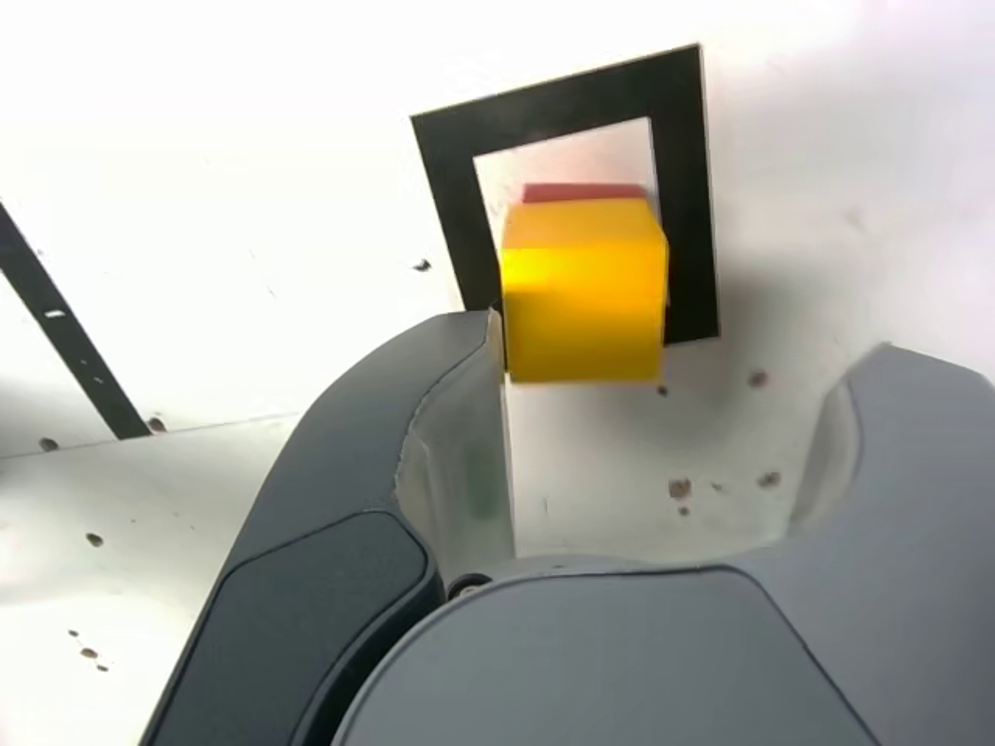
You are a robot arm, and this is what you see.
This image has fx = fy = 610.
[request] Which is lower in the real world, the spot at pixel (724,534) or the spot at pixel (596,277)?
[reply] the spot at pixel (724,534)
